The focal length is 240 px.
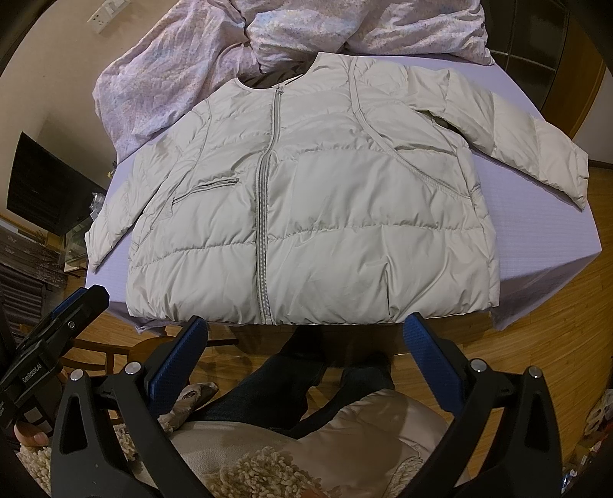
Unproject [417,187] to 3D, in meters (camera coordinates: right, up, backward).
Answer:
(0.128, 0.072, -0.236)

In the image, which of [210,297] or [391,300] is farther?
[210,297]

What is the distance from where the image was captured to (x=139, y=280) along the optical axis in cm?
31.9

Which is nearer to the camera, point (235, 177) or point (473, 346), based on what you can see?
point (235, 177)

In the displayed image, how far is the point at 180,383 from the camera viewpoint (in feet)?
0.239

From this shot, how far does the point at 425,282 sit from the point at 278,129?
30.0 cm

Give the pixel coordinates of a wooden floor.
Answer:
(555,333)

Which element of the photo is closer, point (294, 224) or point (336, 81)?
point (294, 224)

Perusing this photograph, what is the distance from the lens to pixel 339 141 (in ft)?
0.933

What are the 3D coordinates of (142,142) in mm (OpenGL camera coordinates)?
(-505, 336, -539)

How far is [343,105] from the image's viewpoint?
31.4cm

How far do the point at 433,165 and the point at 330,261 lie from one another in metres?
0.173

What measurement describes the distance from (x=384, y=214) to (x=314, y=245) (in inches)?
3.19

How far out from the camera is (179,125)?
17.10 inches

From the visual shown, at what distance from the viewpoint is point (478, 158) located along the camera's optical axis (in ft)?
0.798

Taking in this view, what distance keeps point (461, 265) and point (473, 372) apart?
0.619ft

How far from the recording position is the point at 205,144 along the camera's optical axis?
384 mm

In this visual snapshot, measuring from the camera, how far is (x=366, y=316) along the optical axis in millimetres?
216
